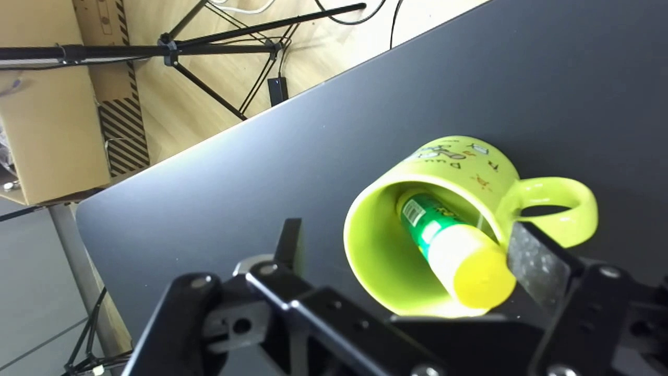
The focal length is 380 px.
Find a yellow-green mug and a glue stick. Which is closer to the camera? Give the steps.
Yellow-green mug: pixel (457, 167), depth ≈ 19.3 cm
Glue stick: pixel (465, 256), depth ≈ 16.5 cm
Comparison: 16.5 < 19.3
Closer to the camera: glue stick
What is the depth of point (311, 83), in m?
1.19
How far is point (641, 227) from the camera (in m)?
0.23
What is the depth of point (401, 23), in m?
1.01
